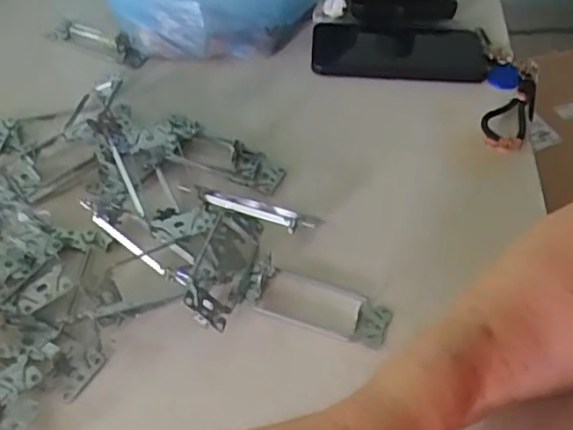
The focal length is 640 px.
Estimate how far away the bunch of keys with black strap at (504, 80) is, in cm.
60.0
